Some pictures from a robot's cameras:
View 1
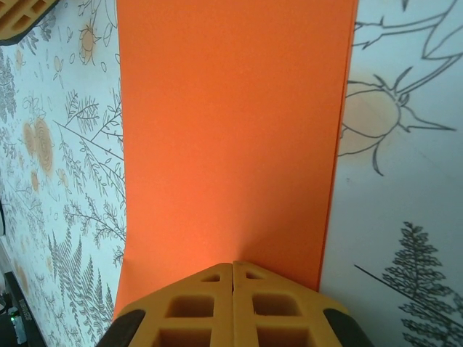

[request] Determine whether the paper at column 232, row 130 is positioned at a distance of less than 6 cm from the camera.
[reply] no
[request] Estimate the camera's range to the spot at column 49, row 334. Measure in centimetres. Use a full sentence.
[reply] The distance from the camera to the spot at column 49, row 334 comes out to 32.5 cm.
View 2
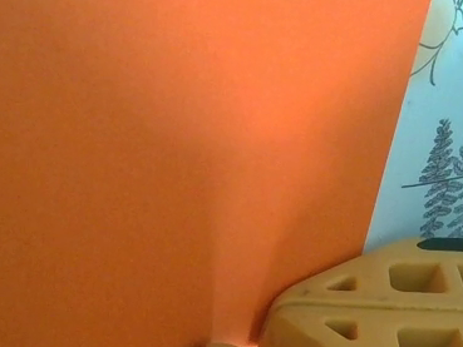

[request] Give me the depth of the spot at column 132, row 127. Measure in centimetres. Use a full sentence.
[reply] The range from the camera to the spot at column 132, row 127 is 6.2 cm.
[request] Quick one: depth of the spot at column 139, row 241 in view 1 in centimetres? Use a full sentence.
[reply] The spot at column 139, row 241 in view 1 is at a depth of 13.8 cm.
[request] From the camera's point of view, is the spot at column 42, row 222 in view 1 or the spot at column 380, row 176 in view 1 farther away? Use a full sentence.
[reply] Out of the spot at column 380, row 176 in view 1 and the spot at column 42, row 222 in view 1, the one further from the camera is the spot at column 42, row 222 in view 1.
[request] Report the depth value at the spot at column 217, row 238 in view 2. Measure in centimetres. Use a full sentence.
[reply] The camera is separated from the spot at column 217, row 238 in view 2 by 8.0 cm.
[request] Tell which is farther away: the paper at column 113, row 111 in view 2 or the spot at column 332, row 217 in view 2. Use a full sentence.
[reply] Between the paper at column 113, row 111 in view 2 and the spot at column 332, row 217 in view 2, the greater distance from the camera belongs to the spot at column 332, row 217 in view 2.
